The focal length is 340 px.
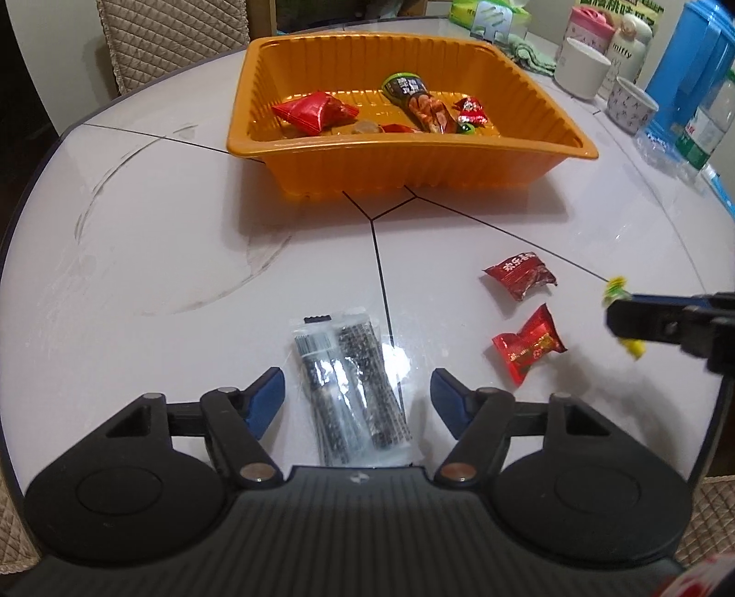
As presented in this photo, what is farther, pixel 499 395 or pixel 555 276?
pixel 555 276

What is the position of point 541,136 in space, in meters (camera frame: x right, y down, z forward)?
(0.167, -0.142, 0.260)

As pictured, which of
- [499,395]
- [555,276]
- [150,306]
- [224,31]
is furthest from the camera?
[224,31]

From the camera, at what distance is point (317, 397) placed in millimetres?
159

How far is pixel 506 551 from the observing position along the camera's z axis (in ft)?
0.124

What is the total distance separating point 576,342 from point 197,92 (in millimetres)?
467

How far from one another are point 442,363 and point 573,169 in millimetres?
275

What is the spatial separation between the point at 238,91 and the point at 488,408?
0.251m

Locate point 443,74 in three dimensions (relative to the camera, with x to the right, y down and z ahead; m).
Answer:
(0.096, -0.246, 0.327)

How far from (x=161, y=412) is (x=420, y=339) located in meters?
0.153

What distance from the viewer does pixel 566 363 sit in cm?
19.8

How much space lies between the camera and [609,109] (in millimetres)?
383

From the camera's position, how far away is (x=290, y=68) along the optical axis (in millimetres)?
297

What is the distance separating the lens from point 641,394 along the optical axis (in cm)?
18.6

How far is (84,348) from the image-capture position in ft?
0.587

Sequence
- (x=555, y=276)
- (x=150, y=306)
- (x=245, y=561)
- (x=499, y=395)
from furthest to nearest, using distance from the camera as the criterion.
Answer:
1. (x=555, y=276)
2. (x=150, y=306)
3. (x=499, y=395)
4. (x=245, y=561)

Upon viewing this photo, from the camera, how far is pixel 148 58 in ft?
2.212

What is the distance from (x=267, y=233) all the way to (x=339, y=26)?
47.6cm

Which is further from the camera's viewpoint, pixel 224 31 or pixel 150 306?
pixel 224 31

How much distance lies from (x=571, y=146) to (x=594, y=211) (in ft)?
0.329

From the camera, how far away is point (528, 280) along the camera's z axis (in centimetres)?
20.8

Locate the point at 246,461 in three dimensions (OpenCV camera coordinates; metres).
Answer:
(-0.024, 0.036, 0.063)
